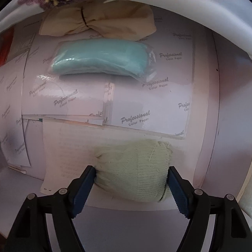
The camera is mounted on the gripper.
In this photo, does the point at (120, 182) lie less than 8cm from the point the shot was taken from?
no
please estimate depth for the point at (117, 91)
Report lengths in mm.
approximately 135mm
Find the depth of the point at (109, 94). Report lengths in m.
approximately 0.135m
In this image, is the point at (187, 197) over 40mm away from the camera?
yes
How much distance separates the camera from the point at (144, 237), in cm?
approximately 9.5cm
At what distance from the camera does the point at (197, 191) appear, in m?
approximately 0.066m
